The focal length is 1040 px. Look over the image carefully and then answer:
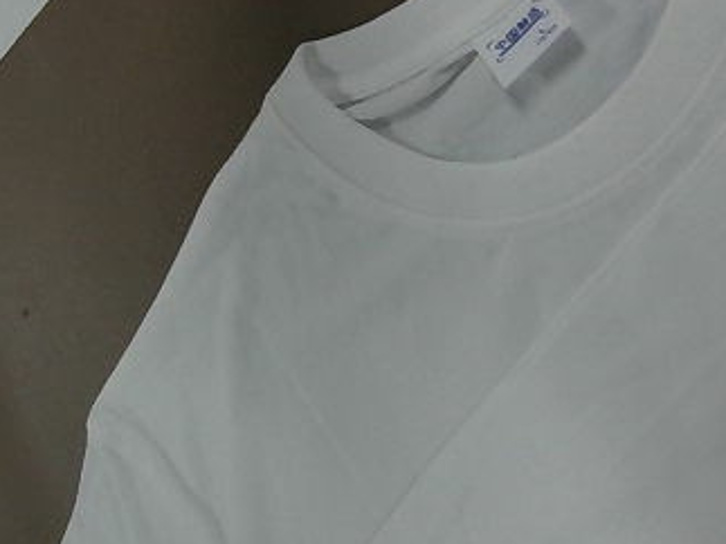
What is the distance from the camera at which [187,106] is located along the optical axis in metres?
0.43

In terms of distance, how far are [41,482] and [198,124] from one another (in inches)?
7.21

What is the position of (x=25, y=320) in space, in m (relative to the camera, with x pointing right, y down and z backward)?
(-0.159, 0.023, -0.484)

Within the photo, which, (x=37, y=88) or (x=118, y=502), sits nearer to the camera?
(x=118, y=502)

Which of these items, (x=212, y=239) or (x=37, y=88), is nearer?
(x=212, y=239)

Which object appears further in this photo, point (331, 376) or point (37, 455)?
point (37, 455)

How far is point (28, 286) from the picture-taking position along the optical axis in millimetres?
483

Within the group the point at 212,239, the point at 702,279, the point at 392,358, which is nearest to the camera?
the point at 702,279

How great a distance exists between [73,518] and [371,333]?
17.8cm

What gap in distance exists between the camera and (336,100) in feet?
1.28

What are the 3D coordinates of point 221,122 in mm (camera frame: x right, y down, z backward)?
(-58, -61, -422)

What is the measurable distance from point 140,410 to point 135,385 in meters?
0.01

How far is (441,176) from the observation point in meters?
0.37

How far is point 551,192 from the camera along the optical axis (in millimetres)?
346

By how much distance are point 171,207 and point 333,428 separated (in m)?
0.12

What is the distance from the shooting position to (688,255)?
0.32 meters

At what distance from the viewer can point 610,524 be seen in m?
0.34

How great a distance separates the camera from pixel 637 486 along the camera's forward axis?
331 millimetres

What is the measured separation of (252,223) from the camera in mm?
410

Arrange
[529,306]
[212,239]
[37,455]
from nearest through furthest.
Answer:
[529,306]
[212,239]
[37,455]

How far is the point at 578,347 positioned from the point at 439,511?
0.08 m

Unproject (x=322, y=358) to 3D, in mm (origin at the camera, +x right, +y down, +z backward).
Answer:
(-15, 32, -393)

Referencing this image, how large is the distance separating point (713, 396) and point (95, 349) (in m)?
0.26
